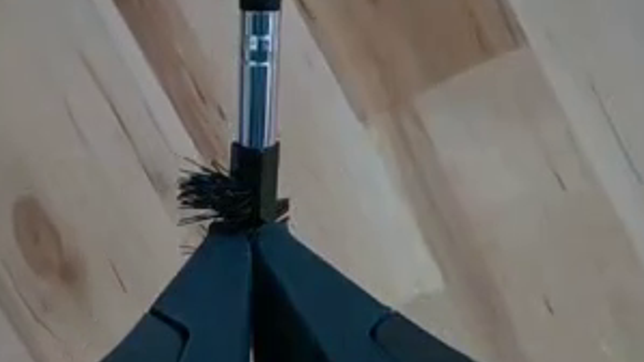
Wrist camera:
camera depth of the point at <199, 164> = 0.197 meters
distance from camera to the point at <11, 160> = 0.208 meters
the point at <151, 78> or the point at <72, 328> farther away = The point at <72, 328>
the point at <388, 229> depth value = 0.192 meters
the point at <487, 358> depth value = 0.199 meters
